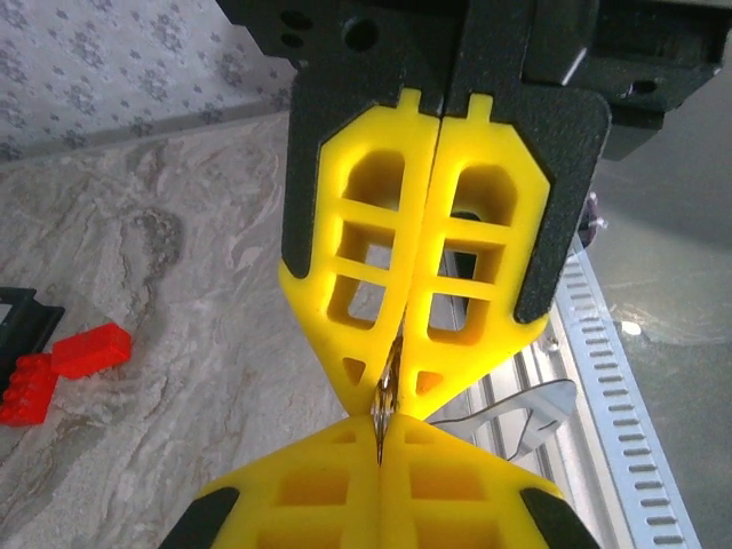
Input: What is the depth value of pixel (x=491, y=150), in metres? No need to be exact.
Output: 0.07 meters, roughly.
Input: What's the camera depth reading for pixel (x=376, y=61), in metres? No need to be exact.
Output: 0.07 meters.
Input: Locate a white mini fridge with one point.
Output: There isn't a white mini fridge in this view.
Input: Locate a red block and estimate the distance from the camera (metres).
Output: (x=57, y=366), 0.41 meters
